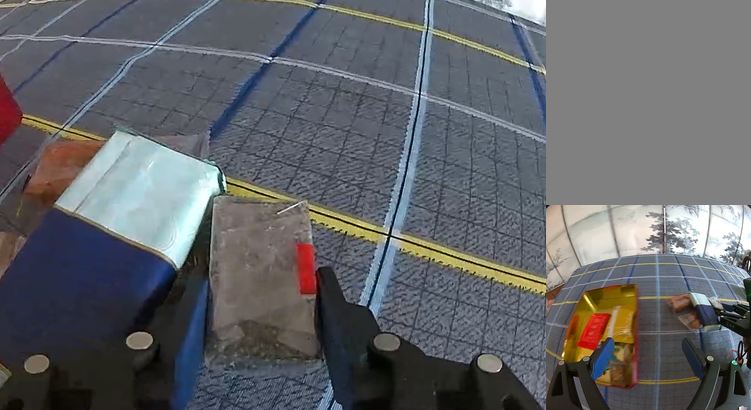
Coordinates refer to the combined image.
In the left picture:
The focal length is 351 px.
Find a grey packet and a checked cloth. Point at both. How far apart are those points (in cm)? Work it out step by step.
Grey packet: at (260, 278), depth ~ 10.6 cm
Checked cloth: at (468, 141), depth ~ 17.5 cm
Gap across the image ~ 13.0 cm
Depth gap = 17.5 - 10.6 = 6.9 cm
Distance = sqrt(gap across the image**2 + depth gap**2) = sqrt(13.0**2 + 6.9**2) = 14.7 cm
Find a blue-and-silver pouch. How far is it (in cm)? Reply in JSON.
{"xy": [109, 244], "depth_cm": 10.5}
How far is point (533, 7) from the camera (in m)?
0.607
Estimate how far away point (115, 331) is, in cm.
8.8
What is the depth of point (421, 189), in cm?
15.6
